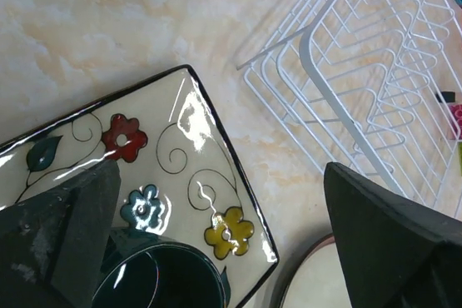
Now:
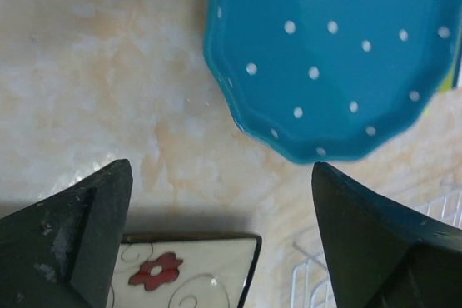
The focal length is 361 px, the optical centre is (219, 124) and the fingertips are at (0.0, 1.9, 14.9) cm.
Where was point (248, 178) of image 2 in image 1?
[144, 32]
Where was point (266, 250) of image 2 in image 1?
[215, 85]
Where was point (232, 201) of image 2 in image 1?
[146, 57]
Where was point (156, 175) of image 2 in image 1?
[58, 67]
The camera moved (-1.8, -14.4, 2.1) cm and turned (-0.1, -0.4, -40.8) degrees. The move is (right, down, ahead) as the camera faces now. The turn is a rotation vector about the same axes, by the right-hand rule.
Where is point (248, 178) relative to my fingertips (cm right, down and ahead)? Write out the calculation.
Match in image 1: (144, 32)
Lens distortion: small
Corrected for the turn = (144, 32) rotated by (0.1, 0.4, 40.8) degrees = (225, 6)
Disparity in y = 6 − 178 = -172 px
Pixels from centre = 6 − 124 = -118 px
Depth = (focal length × move down − pixels from centre × move ahead) ÷ disparity = (361 × (-14.4) − (-118) × 2.1) ÷ (-172) = (-5198.4 − (-247.8)) ÷ (-172) = -4950.6 ÷ (-172) = 28.8 cm
Right of the camera = (x − centre x) × depth ÷ focal length = (248 − 219) × 28.8 ÷ 361 = 2.3 cm
Down from the camera = (y − centre y) × depth ÷ focal length = (178 − 124) × 28.8 ÷ 361 = 4.3 cm
Offset = (right, down, depth) − fingertips = (2.3, 4.3, 28.8) − (0.0, 1.9, 14.9) = (2.3, 2.4, 13.9) cm
Between the fingers? no
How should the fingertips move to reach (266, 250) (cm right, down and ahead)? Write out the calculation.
Match in image 1: (215, 85)
Lens distortion: small
Corrected for the turn = (215, 85) rotated by (0.1, 0.4, 40.8) degrees = (244, 92)
Disparity in y = 92 − 250 = -158 px
Pixels from centre = 92 − 124 = -32 px
Depth = (focal length × move down − pixels from centre × move ahead) ÷ disparity = (361 × (-14.4) − (-32) × 2.1) ÷ (-158) = (-5198.4 − (-67.2)) ÷ (-158) = -5131.2 ÷ (-158) = 32.5 cm
Right of the camera = (x − centre x) × depth ÷ focal length = (266 − 219) × 32.5 ÷ 361 = 4.2 cm
Down from the camera = (y − centre y) × depth ÷ focal length = (250 − 124) × 32.5 ÷ 361 = 11.3 cm
Offset = (right, down, depth) − fingertips = (4.2, 11.3, 32.5) − (0.0, 1.9, 14.9) = (4.2, 9.4, 17.6) cm
Between the fingers? no
